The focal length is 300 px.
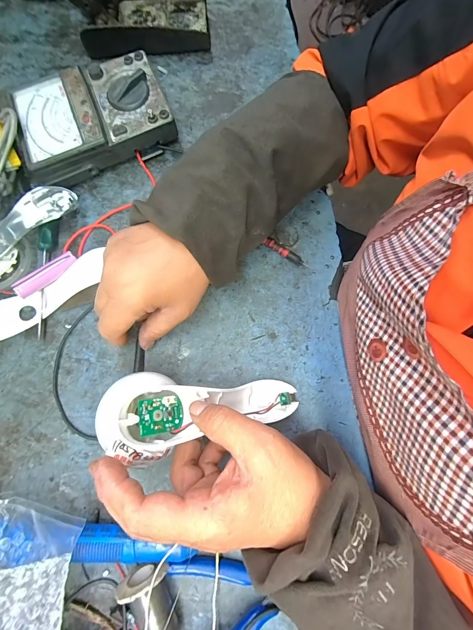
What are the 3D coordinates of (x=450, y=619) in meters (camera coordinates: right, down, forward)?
(0.130, 0.185, 0.197)

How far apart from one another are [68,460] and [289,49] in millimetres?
558

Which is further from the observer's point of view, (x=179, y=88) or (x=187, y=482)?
(x=179, y=88)

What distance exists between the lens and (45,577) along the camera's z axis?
0.220 metres

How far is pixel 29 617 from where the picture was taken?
0.717ft

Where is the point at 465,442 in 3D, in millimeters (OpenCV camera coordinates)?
(120, 67, 167)

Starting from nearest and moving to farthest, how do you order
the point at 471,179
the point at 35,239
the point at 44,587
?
the point at 471,179 → the point at 44,587 → the point at 35,239

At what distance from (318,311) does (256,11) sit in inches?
16.91

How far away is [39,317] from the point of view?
0.310 metres

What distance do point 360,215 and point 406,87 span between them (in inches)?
45.65

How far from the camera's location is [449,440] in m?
0.173

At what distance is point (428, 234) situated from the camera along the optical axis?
20.8 cm

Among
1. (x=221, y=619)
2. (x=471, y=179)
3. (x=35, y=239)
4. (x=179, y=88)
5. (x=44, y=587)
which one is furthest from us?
(x=179, y=88)

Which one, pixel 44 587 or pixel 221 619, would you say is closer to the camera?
pixel 44 587

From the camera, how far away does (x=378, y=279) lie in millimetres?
215

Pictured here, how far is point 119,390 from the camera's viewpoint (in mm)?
256

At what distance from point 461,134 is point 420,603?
29.5 cm

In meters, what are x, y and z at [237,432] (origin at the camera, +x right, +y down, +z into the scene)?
(0.000, 0.077, 0.204)

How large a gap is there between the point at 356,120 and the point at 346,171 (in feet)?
0.202

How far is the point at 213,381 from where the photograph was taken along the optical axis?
1.033 feet

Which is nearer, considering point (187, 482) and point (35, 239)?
point (187, 482)

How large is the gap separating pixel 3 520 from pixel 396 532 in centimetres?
31.0

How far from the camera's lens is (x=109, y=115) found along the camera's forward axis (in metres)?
0.320
